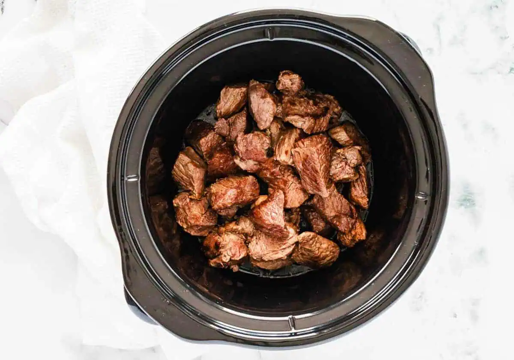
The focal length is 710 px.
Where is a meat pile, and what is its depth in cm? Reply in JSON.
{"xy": [273, 178], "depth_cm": 66.3}
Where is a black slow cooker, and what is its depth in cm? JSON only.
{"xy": [398, 177], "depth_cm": 64.0}
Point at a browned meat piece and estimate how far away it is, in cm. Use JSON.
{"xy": [313, 163], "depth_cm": 63.8}
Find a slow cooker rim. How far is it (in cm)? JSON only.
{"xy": [146, 79], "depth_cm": 57.7}
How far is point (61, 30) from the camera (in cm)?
71.4
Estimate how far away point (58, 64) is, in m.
0.71
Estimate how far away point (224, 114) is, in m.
0.67
